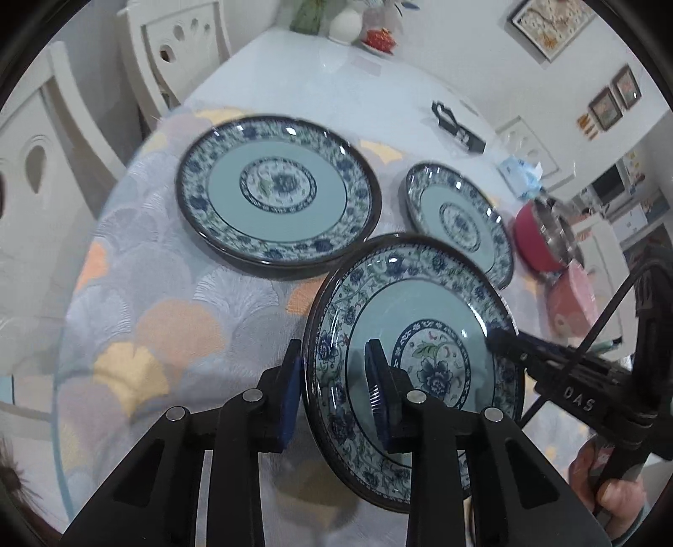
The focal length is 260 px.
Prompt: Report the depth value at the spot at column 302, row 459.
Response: 13.5cm

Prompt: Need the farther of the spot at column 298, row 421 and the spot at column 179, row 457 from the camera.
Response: the spot at column 298, row 421

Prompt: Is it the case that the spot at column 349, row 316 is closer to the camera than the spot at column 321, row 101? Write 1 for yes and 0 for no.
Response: 1

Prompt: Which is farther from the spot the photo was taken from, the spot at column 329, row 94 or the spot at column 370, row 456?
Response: the spot at column 329, row 94

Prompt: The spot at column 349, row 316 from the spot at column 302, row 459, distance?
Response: 9.8cm

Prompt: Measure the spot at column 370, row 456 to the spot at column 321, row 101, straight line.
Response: 41.2cm

